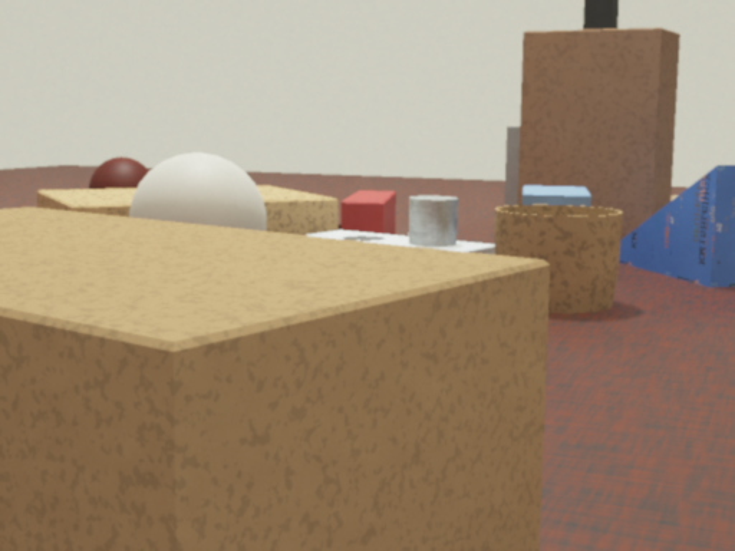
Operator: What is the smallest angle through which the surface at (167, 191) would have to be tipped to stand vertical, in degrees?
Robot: about 30 degrees
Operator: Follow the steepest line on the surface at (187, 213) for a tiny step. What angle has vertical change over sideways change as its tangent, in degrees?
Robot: about 77 degrees
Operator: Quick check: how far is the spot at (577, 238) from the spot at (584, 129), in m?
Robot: about 0.23 meters
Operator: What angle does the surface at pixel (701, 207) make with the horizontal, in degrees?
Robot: about 90 degrees
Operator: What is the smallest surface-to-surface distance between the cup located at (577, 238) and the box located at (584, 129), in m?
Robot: about 0.18 meters
